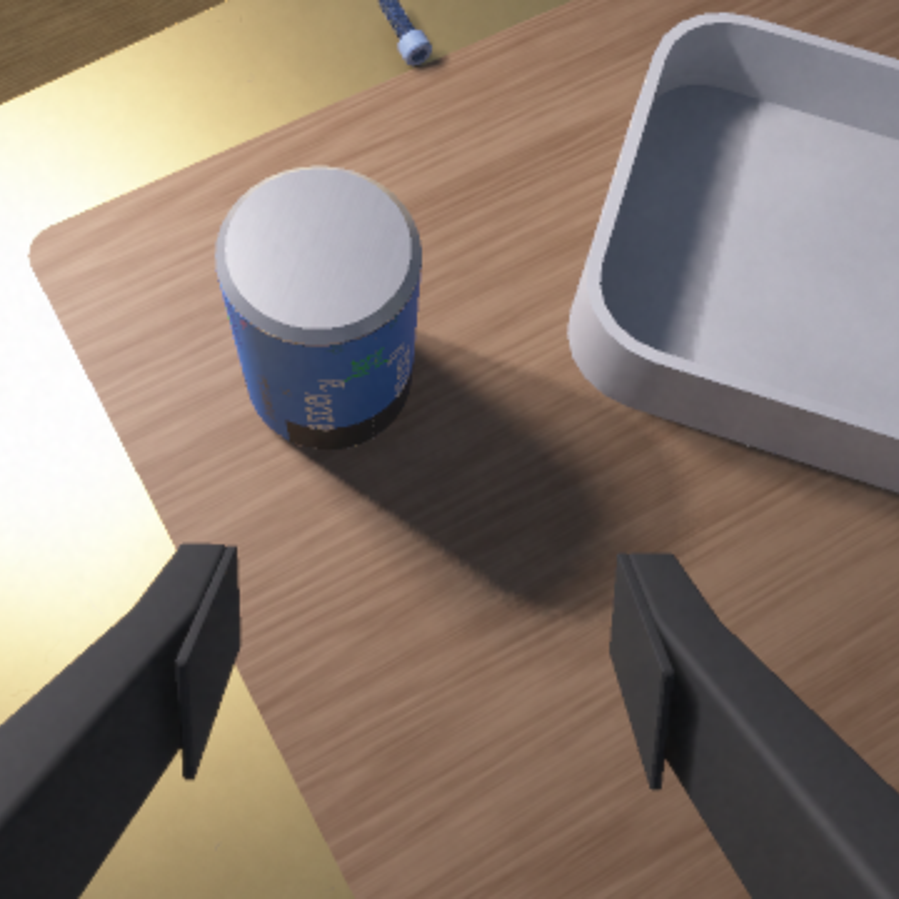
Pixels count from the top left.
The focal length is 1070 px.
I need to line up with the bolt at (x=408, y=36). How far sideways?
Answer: 1.3 centimetres to the left
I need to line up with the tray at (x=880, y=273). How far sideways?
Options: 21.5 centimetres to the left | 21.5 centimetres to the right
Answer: 21.5 centimetres to the right
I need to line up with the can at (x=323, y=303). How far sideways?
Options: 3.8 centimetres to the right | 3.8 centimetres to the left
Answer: 3.8 centimetres to the left
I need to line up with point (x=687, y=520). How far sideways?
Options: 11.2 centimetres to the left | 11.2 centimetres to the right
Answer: 11.2 centimetres to the right
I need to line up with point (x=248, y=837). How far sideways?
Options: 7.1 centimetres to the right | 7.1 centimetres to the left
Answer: 7.1 centimetres to the left
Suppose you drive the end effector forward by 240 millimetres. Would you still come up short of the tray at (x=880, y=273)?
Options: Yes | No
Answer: Yes
